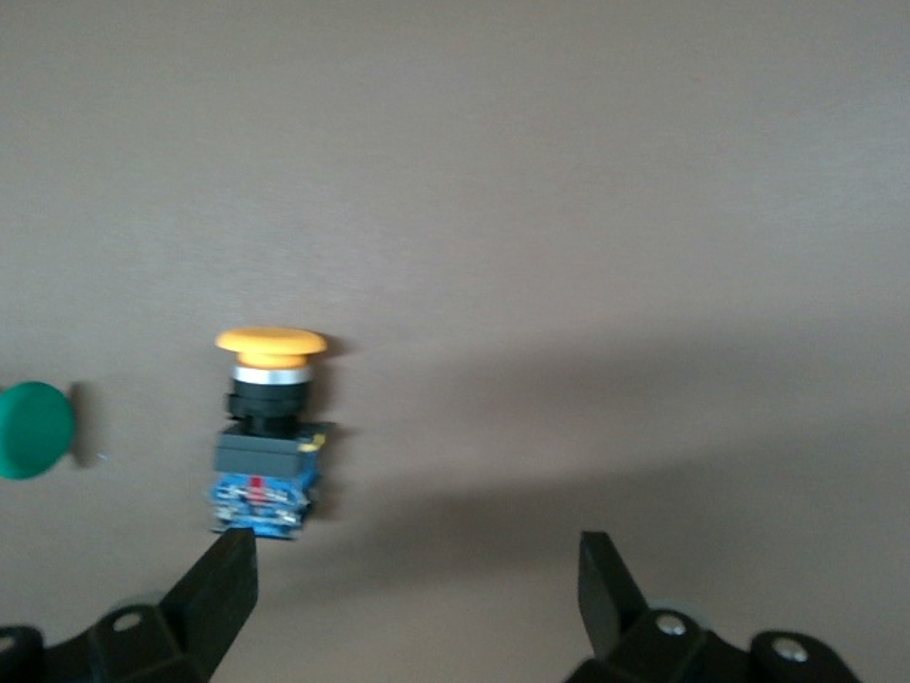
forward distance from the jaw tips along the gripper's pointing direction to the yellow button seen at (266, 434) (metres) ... 0.049
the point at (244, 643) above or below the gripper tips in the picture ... below
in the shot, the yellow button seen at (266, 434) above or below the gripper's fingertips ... above
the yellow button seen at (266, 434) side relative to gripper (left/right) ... left
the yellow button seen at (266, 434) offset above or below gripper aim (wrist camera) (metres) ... up by 0.020
